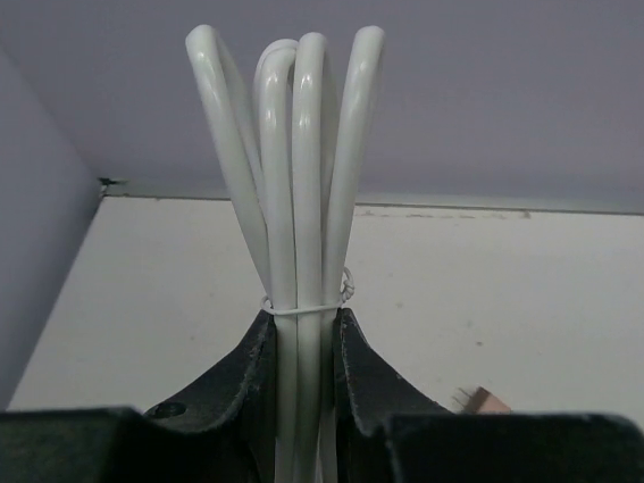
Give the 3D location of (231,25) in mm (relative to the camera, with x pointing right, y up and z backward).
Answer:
(-99, 234, -481)

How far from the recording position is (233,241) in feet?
2.12

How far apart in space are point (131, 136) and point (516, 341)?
595 millimetres

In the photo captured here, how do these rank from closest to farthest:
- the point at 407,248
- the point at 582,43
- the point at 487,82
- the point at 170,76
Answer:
the point at 582,43 → the point at 487,82 → the point at 170,76 → the point at 407,248

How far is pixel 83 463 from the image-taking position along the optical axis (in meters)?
0.03

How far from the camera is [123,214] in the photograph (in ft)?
2.27

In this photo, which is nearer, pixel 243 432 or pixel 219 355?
pixel 243 432

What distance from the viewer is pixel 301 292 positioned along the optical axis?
0.12 metres

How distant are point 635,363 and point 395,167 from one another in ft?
1.28

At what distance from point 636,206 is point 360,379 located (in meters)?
0.71

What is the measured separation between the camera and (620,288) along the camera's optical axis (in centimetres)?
56.2

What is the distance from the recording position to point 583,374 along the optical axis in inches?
19.99

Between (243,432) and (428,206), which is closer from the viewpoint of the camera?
(243,432)

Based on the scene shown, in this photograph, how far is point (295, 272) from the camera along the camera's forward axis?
0.12 metres

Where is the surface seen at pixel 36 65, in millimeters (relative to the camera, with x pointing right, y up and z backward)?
(-355, 219, -557)

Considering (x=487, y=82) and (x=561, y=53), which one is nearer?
(x=561, y=53)

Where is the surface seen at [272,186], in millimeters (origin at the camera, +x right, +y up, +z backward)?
(-13, 14, -116)

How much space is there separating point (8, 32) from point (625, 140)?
76.4 centimetres

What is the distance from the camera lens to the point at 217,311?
58.9 cm

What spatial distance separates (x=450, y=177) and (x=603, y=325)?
27.9cm

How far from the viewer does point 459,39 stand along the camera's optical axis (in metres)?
0.47

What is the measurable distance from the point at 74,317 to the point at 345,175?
0.60 meters

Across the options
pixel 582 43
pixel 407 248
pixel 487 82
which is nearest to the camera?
pixel 582 43
